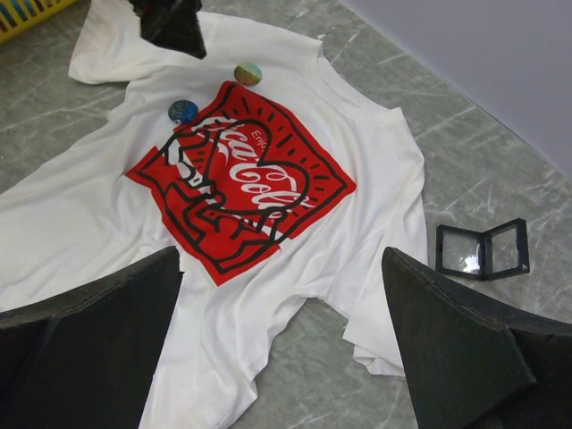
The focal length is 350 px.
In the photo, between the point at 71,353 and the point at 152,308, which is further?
the point at 152,308

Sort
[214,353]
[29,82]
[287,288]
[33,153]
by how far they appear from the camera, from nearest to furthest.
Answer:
[214,353] → [287,288] → [33,153] → [29,82]

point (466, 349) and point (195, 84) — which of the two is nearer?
point (466, 349)

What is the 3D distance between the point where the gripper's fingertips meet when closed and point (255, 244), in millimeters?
313

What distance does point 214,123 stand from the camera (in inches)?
20.53

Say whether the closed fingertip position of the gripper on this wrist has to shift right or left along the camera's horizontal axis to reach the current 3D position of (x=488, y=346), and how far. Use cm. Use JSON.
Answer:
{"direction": "right", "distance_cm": 4.4}

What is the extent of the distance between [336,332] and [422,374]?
354 mm

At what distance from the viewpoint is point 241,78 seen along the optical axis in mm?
553

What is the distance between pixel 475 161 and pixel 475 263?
0.168 meters

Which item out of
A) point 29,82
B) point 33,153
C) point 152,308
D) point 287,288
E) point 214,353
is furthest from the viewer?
point 29,82

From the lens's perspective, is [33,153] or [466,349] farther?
[33,153]

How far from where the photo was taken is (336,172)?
0.514 m

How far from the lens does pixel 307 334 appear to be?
0.439 metres

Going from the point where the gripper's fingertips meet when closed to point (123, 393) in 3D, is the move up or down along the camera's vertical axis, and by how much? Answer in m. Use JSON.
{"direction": "down", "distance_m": 0.034}

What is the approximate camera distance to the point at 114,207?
17.93 inches

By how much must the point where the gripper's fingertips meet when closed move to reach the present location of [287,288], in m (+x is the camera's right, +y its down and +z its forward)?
(-0.002, 0.078, 0.301)

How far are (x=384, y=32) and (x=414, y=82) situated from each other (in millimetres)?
114

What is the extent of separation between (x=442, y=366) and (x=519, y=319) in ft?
0.082

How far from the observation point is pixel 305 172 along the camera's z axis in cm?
50.9

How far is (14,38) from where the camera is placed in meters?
0.538

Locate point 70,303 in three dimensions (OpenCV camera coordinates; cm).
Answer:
(-5.5, 2.2, 8.6)

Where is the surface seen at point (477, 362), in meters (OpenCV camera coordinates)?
(0.039, 0.031, 0.073)

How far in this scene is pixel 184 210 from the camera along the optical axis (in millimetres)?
448

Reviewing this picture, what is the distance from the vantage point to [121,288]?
0.324 ft

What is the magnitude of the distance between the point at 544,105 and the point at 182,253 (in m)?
0.563

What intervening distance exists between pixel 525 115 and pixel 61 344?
26.05 inches

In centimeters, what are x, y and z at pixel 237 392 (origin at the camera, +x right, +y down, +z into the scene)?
(-6.2, 20.2, 39.1)
